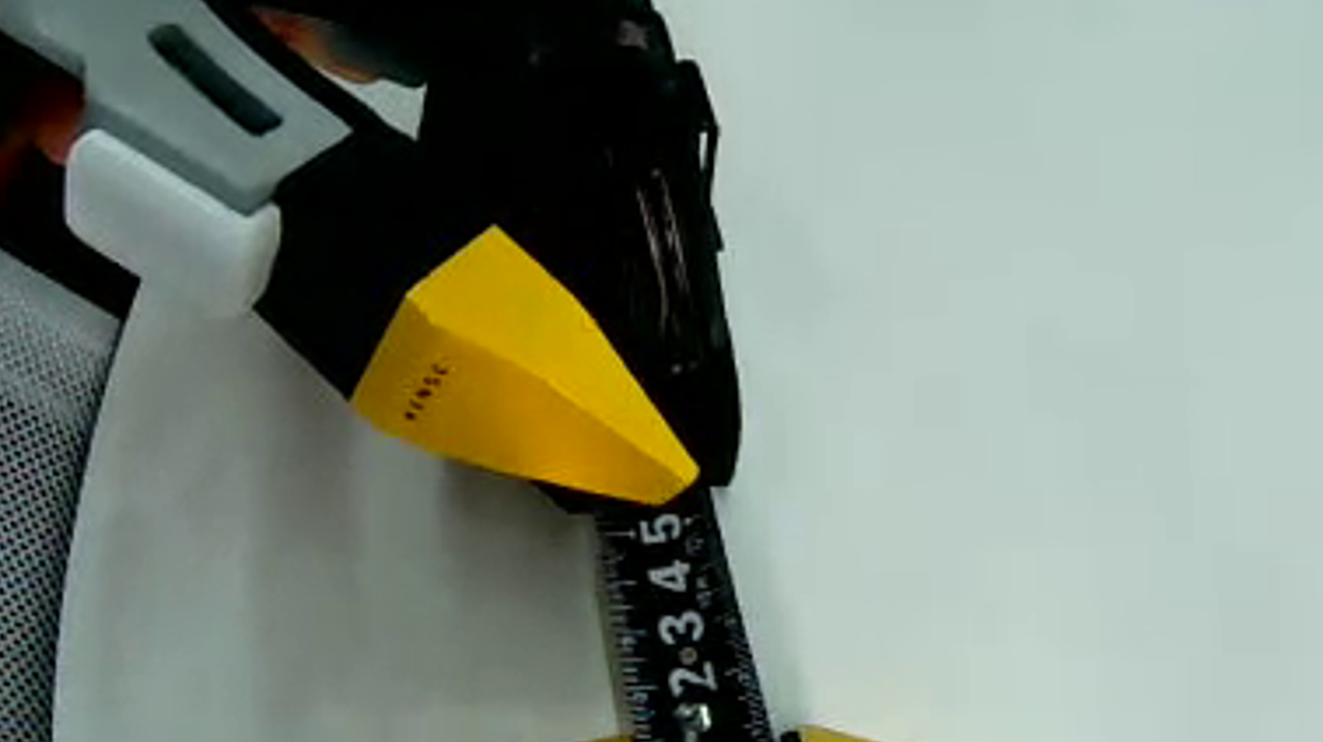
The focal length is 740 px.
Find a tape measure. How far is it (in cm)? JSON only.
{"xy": [701, 736], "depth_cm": 10.8}
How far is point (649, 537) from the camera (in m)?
0.128
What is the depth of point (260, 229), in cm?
8.6
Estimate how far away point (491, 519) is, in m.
0.160
